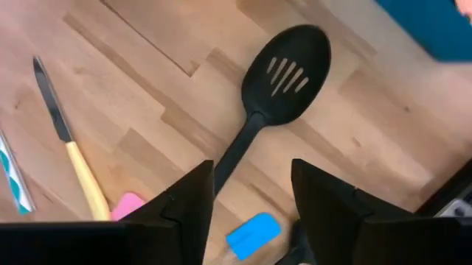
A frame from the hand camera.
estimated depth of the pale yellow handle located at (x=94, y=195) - 27.3cm
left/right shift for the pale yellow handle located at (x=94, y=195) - Left 17.1cm
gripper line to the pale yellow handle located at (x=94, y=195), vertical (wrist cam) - Down 11.0cm
